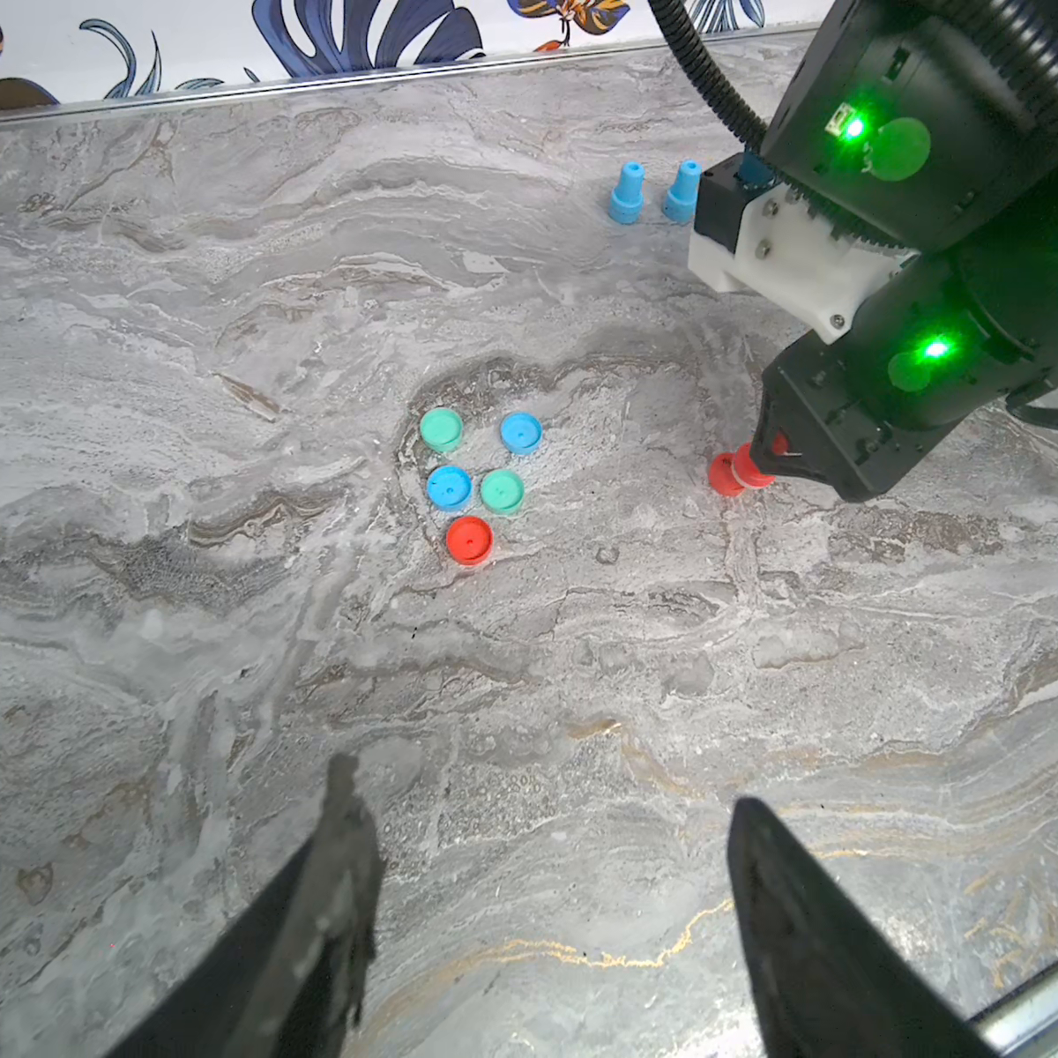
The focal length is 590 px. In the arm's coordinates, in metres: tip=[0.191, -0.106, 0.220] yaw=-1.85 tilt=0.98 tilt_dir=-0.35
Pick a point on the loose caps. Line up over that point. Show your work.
Loose caps: pixel (449, 488)
Where the gripper would land: (504, 845)
Error right in the image ≈ -0.040 m
Error up in the image ≈ 0.176 m
Image right, in the arm's axes = (cos(yaw), sin(yaw)) = (cos(-1.85), sin(-1.85)) = (-0.276, -0.961)
Image up, in the arm's axes = (-sin(yaw), cos(yaw)) = (0.961, -0.276)
Move = error right · image right + error up · image up = -0.040 · (-0.276, -0.961) + 0.176 · (0.961, -0.276) = (0.180, -0.010) m
Goal = tip + move = (0.191, -0.106) + (0.180, -0.010) = (0.371, -0.116) m
Distance to move = √(0.180² + (-0.010)²) = 0.180 m
Lined up before the move (within 0.02 m)? 0.180 ≥ 0.02, so no
